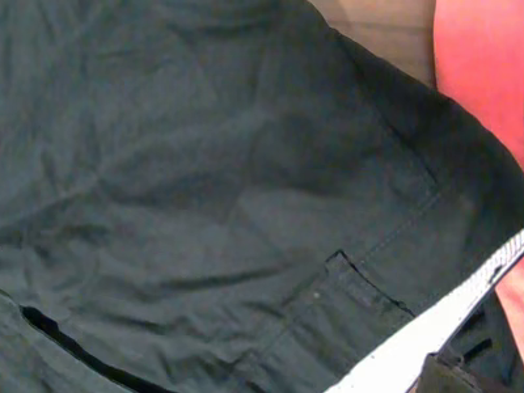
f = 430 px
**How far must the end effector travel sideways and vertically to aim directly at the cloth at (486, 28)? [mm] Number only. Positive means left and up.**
-137, +77

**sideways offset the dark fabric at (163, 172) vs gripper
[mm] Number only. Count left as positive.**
+26

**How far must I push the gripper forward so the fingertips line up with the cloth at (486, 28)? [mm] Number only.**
158

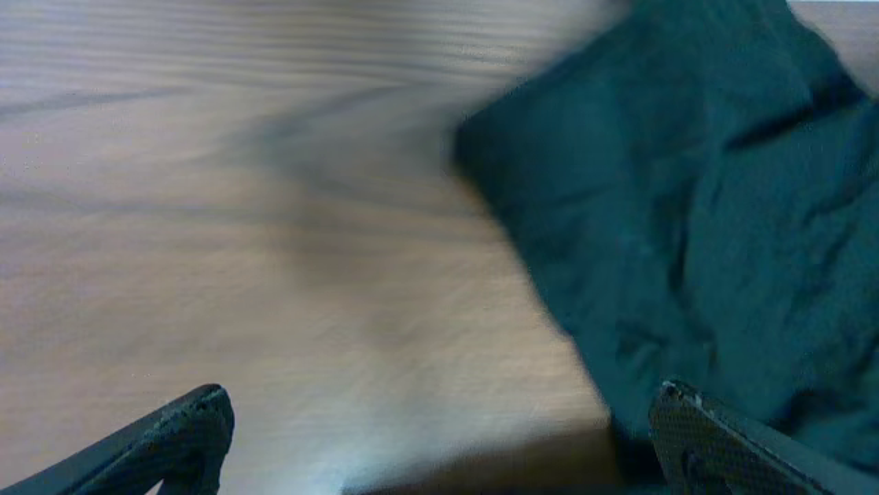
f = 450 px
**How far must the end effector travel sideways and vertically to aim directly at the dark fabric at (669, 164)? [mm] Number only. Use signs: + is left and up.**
-134, +1

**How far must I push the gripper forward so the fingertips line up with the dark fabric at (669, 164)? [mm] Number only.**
187

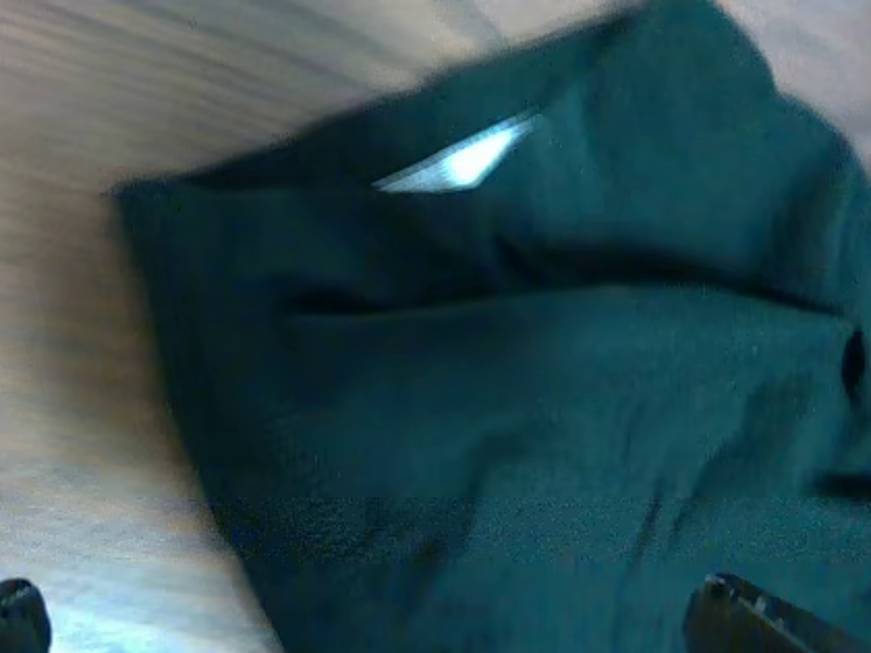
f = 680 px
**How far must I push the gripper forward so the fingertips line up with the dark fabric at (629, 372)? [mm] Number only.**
157

